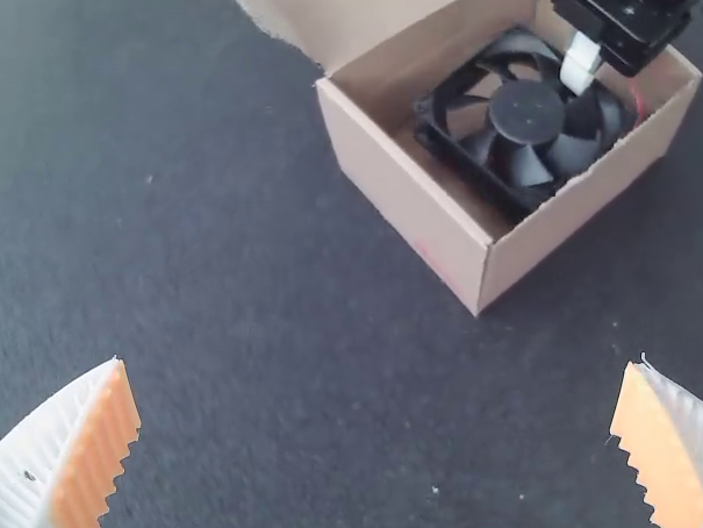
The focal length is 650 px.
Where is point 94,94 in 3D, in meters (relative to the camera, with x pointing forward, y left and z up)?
(0.455, 0.206, 0.135)

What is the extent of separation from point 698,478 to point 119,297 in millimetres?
360

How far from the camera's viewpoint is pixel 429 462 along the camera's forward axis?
32.3 centimetres

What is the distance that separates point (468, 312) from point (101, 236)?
0.243 metres

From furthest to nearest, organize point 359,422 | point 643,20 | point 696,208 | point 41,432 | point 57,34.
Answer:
point 57,34 → point 696,208 → point 359,422 → point 643,20 → point 41,432

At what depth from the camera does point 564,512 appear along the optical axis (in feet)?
0.991

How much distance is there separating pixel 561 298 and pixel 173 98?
301 millimetres

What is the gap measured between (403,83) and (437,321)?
0.466 ft

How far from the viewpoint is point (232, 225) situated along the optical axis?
0.391 m

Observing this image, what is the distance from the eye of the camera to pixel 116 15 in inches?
19.38

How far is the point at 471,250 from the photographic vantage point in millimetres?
289

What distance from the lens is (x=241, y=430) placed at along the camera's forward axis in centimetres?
34.1

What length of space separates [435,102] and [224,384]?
0.654 feet

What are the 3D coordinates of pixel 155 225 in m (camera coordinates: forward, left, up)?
(0.398, 0.128, 0.025)

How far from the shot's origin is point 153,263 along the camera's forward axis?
0.388m

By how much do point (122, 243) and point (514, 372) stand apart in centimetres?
25.6

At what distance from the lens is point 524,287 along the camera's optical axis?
354mm

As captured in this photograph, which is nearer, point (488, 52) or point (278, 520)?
point (278, 520)

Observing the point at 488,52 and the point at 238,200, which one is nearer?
the point at 488,52

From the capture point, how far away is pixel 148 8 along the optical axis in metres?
0.489

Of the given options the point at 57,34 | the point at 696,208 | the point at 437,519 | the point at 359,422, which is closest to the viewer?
the point at 437,519

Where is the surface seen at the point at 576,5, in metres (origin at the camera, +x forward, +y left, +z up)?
(0.260, -0.103, 0.121)

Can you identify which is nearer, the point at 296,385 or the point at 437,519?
the point at 437,519
